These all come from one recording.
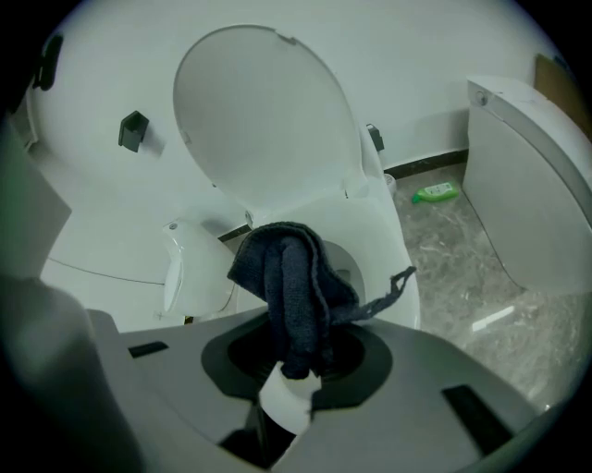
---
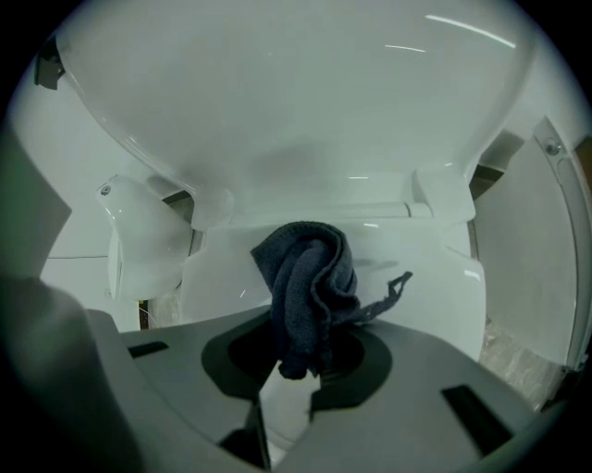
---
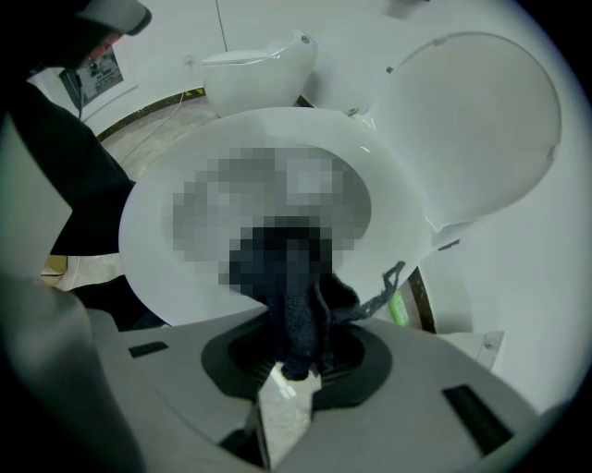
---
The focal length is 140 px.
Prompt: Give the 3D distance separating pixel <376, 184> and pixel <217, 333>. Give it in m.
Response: approx. 0.290 m

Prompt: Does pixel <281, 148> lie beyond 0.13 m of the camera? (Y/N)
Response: Y

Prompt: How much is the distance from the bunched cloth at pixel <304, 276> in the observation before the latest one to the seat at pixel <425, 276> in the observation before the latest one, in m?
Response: approx. 0.103 m

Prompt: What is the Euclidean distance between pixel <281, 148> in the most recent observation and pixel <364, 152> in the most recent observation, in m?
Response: approx. 0.158 m

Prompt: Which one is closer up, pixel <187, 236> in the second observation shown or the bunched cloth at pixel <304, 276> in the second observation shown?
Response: the bunched cloth at pixel <304, 276> in the second observation shown

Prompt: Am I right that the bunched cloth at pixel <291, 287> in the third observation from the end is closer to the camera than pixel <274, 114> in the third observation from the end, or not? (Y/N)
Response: Y

